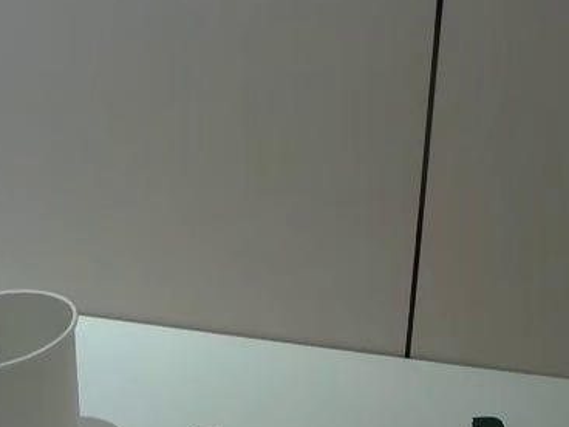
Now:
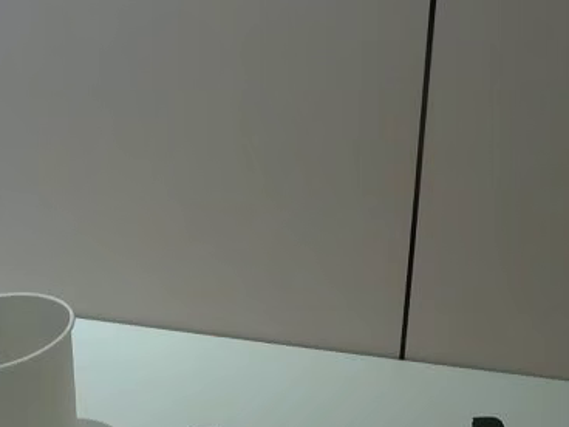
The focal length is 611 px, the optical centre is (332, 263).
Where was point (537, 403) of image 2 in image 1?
[541, 402]
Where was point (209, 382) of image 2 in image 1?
[212, 381]
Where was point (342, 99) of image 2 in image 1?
[346, 96]
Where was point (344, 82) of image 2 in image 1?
[348, 79]
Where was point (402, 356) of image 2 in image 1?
[408, 355]
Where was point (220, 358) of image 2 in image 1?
[223, 356]
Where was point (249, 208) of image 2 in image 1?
[252, 205]
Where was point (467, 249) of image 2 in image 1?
[472, 248]
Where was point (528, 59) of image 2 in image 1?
[533, 56]
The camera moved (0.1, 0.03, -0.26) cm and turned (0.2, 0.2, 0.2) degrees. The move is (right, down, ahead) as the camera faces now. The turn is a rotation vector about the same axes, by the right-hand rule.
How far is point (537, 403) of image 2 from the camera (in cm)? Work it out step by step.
Match in image 1: (541, 402)
Lens distortion: small
Corrected for the turn = (541, 402) rotated by (-0.2, -0.2, -0.2) degrees = (539, 403)
Parallax in x = 539 - 537 = 2 px, too small to triangulate
Depth ≈ 47.8 cm
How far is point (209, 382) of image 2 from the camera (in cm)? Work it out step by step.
Match in image 1: (212, 381)
Lens distortion: small
Corrected for the turn = (212, 381) rotated by (-0.2, -0.2, -0.2) degrees = (210, 384)
Parallax in y = 384 - 382 = 2 px, too small to triangulate
Depth ≈ 48.9 cm
